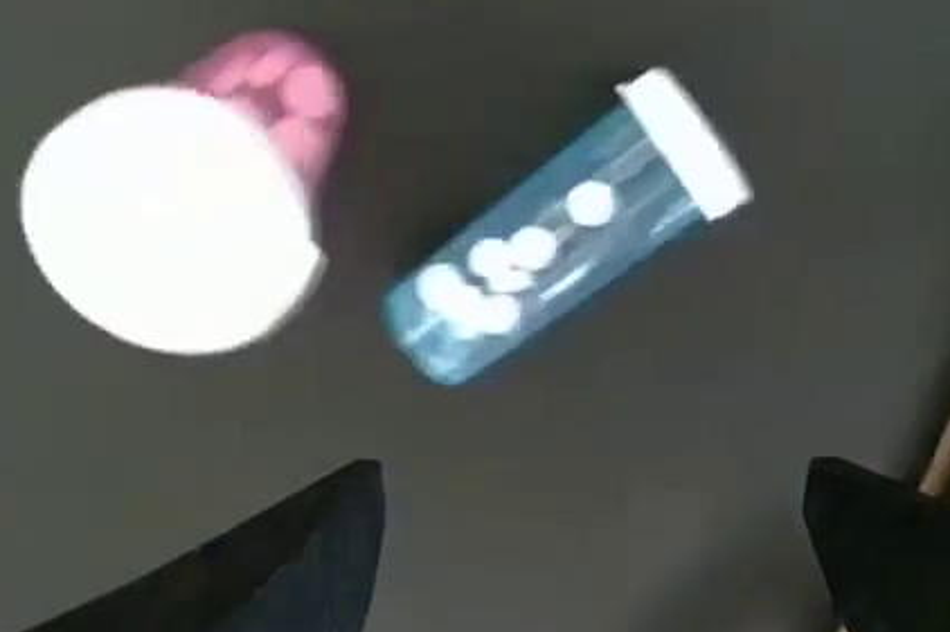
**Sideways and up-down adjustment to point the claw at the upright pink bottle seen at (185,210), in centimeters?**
Left: 4.6 centimetres, up: 4.4 centimetres

